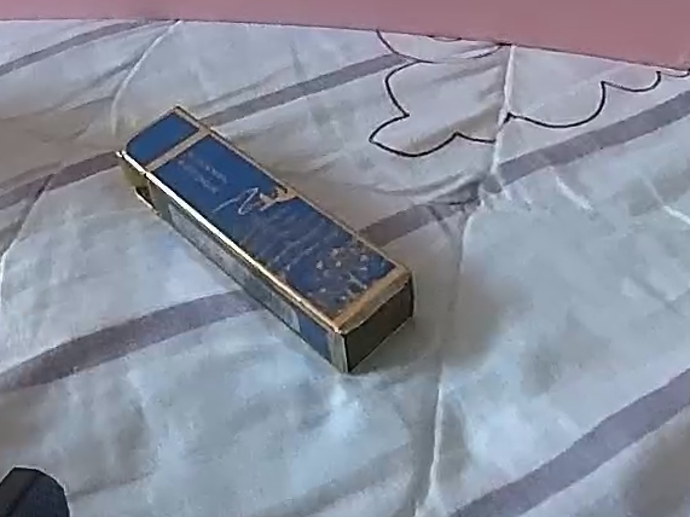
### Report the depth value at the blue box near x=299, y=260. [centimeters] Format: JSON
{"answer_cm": 13.9}

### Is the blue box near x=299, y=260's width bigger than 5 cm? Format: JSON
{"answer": false}

